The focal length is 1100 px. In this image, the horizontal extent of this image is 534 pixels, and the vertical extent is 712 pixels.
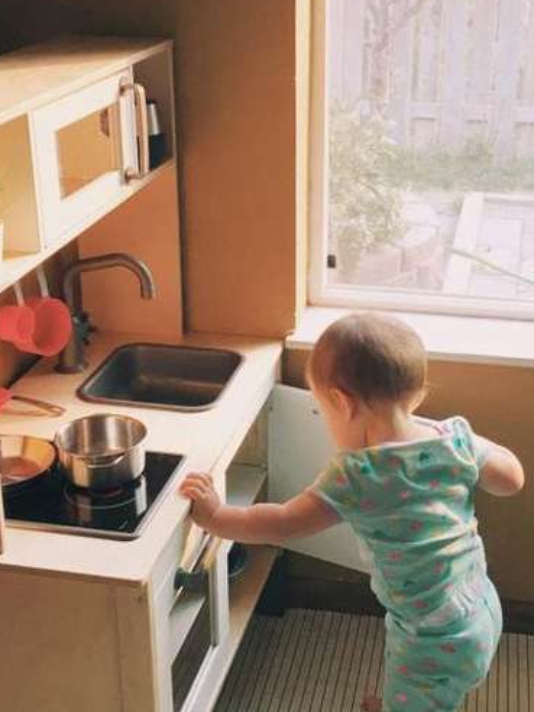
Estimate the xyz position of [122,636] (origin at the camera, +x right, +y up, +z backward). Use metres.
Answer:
(-0.21, -0.40, -1.61)

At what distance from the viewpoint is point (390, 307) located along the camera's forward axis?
2.42 meters

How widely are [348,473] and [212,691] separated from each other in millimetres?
543

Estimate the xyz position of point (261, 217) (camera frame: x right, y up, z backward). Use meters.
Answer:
(-0.01, 0.28, -2.20)

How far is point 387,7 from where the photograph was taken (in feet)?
7.19

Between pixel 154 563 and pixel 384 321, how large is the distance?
50cm

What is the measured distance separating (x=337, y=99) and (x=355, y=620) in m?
1.15

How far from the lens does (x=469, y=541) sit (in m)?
1.79

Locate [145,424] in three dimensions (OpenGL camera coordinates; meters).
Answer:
(-0.21, -0.12, -1.95)

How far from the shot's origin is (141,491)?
1.75 metres

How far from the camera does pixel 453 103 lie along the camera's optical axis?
88.1 inches

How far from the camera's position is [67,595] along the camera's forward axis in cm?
160

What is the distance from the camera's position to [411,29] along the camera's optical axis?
220 cm

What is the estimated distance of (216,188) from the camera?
2200mm

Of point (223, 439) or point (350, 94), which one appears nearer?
point (223, 439)

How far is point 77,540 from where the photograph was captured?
165cm

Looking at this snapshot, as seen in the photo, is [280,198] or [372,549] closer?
[372,549]

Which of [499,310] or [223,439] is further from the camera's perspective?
[499,310]

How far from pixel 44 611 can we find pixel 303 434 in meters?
0.77

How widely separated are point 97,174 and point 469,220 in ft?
2.79

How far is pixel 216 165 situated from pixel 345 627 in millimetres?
1061
